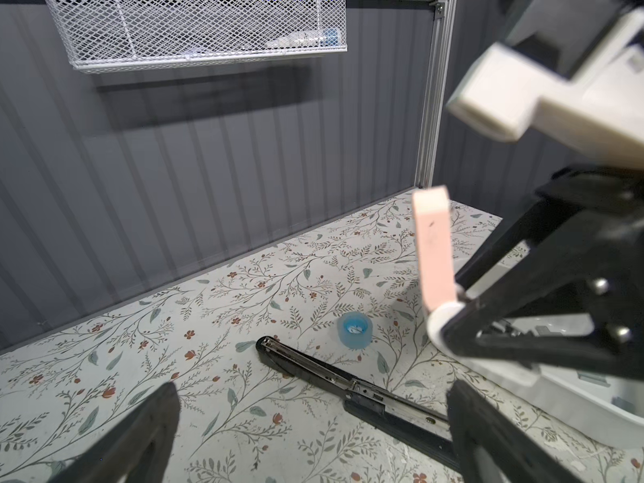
The z-distance from the camera to point (600,413) is 26.7 cm.
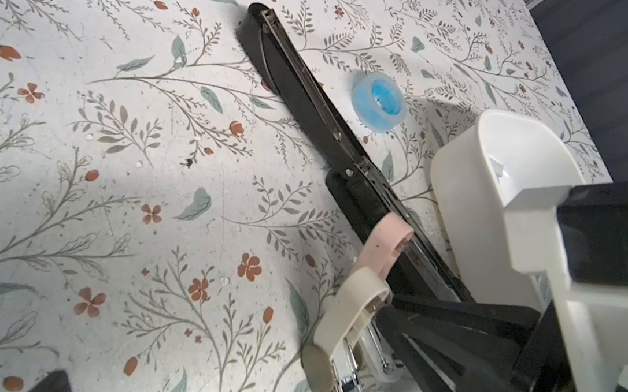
The z-distance from the camera to point (29,228) is 18.0 cm.
